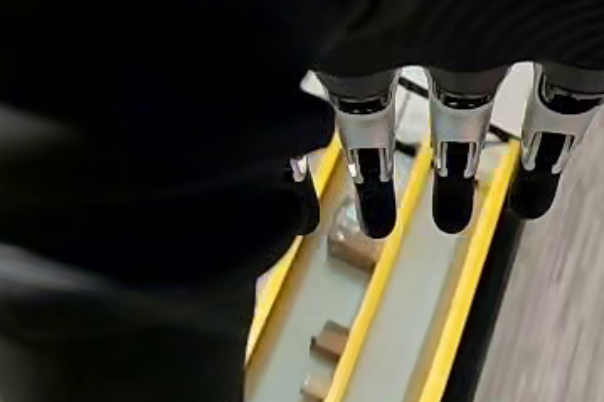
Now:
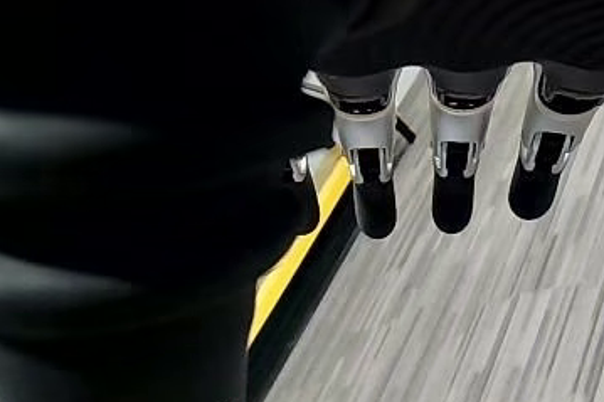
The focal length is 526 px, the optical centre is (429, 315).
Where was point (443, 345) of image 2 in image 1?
out of view
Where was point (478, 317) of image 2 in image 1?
out of view
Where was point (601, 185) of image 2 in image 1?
out of view
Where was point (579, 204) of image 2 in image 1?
out of view
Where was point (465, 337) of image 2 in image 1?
out of view
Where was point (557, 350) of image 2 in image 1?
out of view
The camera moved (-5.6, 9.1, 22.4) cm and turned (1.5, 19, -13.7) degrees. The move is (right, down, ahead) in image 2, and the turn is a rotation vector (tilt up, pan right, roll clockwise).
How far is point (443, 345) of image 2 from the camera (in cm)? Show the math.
In image 1: out of view, so can't triangulate
Depth by eye ≈ 99.8 cm
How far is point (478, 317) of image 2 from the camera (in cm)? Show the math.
In image 1: out of view, so can't triangulate
Depth by eye ≈ 96.8 cm
